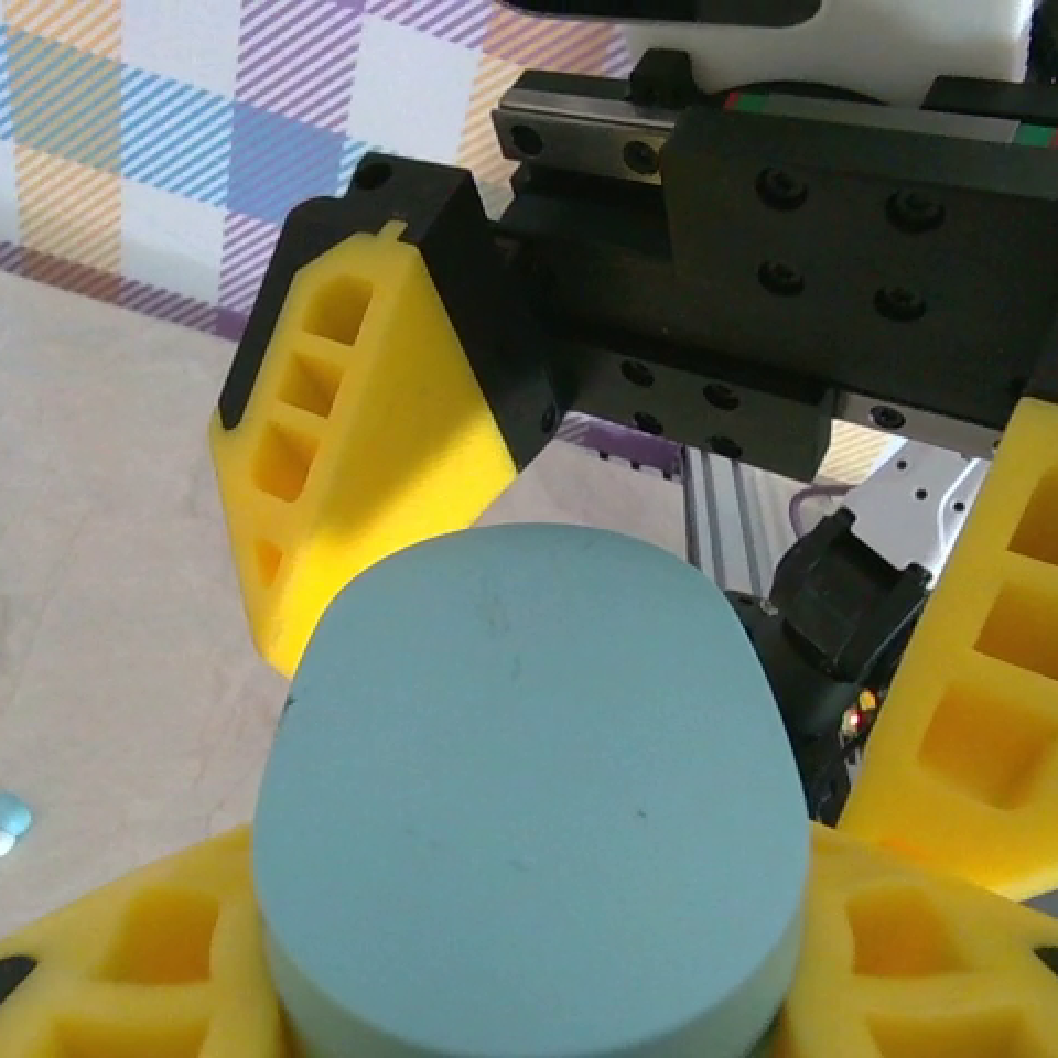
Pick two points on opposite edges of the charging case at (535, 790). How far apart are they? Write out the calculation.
Real size ≈ 4.2 cm
Edge pixels: (261, 790), (801, 790)
Size in the image = 801 − 261 = 540 px
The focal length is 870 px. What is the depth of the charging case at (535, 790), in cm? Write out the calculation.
Depth = focal length × real size ÷ size in the image = 870 × 4.2 ÷ 540 = 6.8 cm
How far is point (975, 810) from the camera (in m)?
0.08
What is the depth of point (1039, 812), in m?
0.08
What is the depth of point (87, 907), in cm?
6.9
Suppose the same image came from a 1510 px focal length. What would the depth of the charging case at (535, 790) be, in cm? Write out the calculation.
Depth = focal length × real size ÷ size in the image = 1510 × 4.2 ÷ 540 = 11.7 cm
